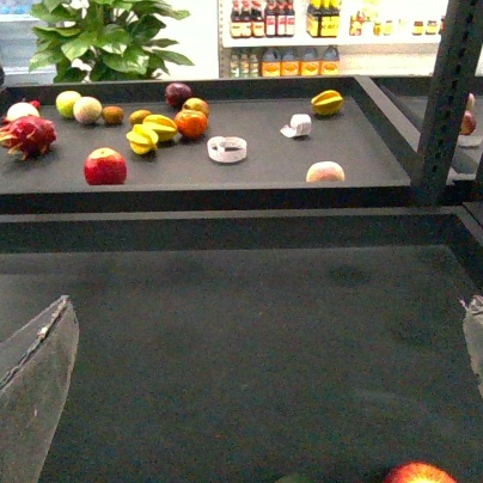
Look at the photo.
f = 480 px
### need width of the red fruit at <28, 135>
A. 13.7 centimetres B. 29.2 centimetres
A

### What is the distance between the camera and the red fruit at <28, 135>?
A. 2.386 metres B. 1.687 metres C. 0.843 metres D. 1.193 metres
D

